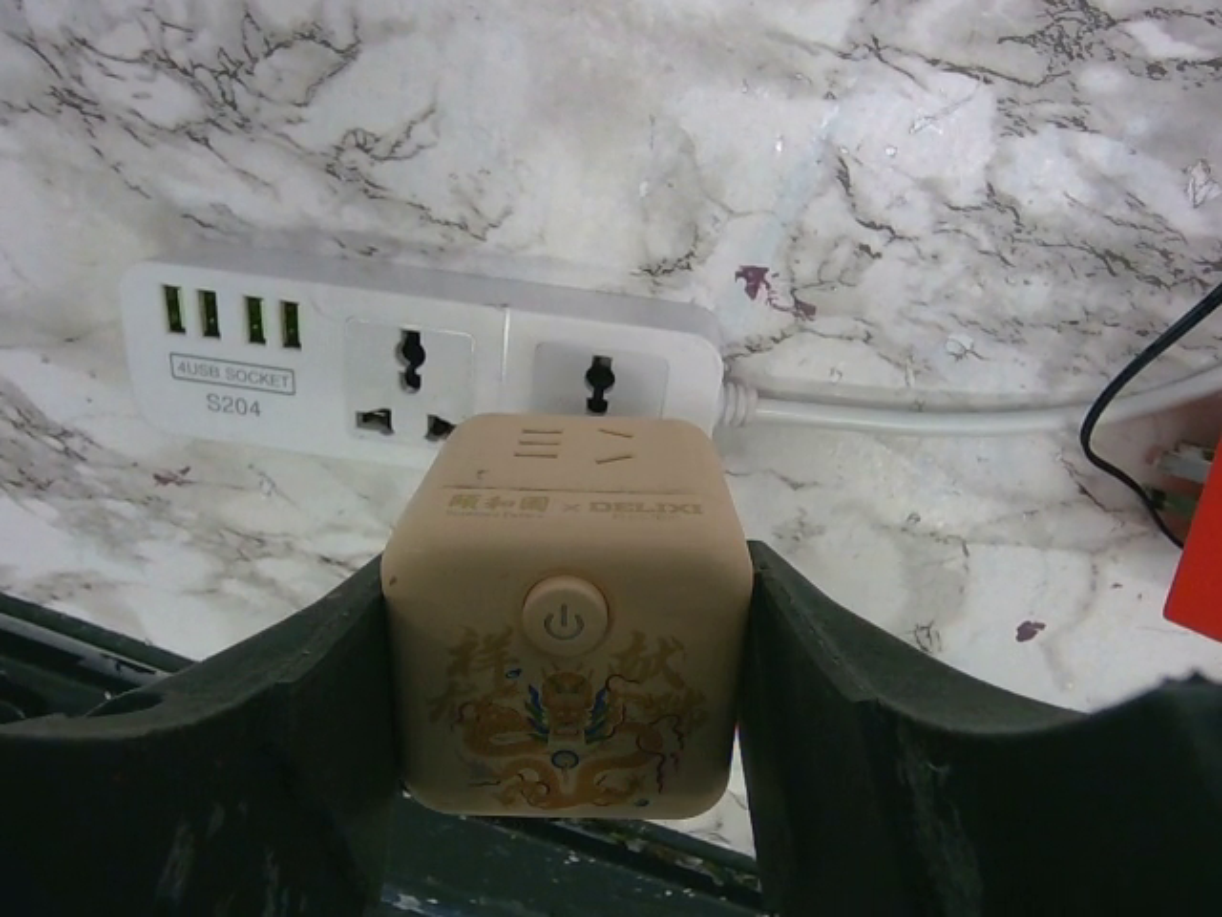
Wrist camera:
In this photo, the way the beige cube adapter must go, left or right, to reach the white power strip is left.
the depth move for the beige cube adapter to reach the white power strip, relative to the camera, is farther
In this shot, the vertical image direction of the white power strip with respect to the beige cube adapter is up.
